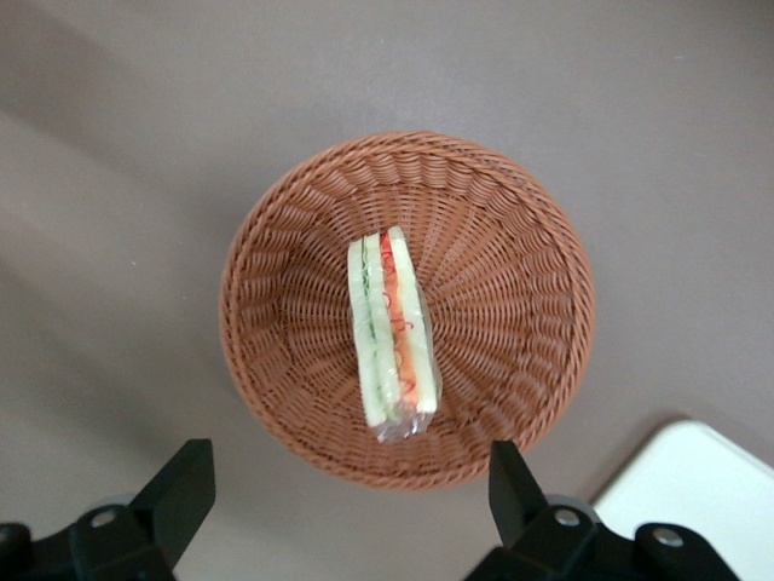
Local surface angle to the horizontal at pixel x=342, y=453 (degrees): 53 deg
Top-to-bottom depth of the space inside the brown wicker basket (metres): 0.05m
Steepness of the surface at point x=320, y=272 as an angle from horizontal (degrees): 1 deg
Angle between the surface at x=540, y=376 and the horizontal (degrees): 62 deg
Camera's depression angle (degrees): 77 deg
